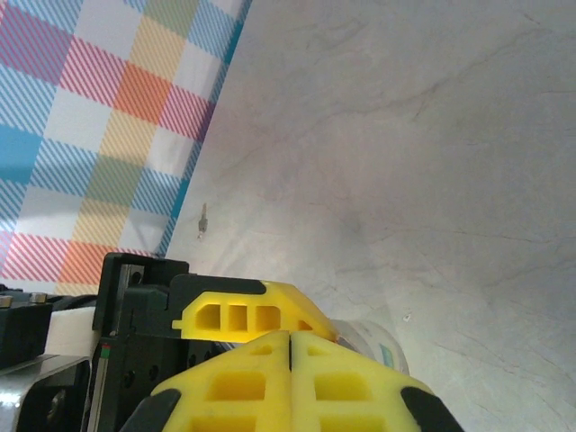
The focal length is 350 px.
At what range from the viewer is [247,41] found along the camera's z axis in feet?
2.17

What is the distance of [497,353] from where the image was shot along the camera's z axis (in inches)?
10.59

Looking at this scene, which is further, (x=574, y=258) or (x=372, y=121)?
(x=372, y=121)

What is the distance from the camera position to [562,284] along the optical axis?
24.9cm

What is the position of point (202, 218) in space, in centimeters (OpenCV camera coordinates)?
(-14.8, 0.2, 64.3)

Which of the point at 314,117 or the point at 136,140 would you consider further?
the point at 136,140

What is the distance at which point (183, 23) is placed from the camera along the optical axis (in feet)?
2.21

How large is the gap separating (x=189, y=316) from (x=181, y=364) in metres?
0.05

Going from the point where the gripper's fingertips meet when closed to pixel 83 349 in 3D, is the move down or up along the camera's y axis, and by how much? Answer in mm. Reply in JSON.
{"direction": "down", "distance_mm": 20}

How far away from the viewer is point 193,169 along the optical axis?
2.531 feet

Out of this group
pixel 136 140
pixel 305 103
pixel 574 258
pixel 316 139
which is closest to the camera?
pixel 574 258

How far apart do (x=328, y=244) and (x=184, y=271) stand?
0.831 ft

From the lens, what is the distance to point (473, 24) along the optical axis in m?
0.34

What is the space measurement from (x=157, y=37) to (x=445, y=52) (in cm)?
52.8

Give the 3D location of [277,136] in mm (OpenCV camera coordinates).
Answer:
(-9, -121, 528)

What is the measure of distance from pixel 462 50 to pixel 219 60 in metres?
0.53

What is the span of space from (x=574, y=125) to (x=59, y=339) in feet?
1.15

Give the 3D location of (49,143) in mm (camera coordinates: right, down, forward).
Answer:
(-403, -127, 601)

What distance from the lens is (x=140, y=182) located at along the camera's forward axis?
2.340 feet

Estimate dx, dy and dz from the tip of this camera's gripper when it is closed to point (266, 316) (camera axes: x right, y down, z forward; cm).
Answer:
(-0.8, 0.6, 5.3)

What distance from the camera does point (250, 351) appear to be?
0.257 ft

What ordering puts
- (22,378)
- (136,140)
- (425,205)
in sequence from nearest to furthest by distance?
(22,378) → (425,205) → (136,140)

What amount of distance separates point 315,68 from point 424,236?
0.29m

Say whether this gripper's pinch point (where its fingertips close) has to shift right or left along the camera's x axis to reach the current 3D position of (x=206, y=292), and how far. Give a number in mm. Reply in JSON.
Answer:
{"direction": "left", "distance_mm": 33}

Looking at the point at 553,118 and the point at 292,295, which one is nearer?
the point at 292,295

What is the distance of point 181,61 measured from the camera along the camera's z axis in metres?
0.69

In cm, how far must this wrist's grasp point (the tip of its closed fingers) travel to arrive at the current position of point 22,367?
8.1
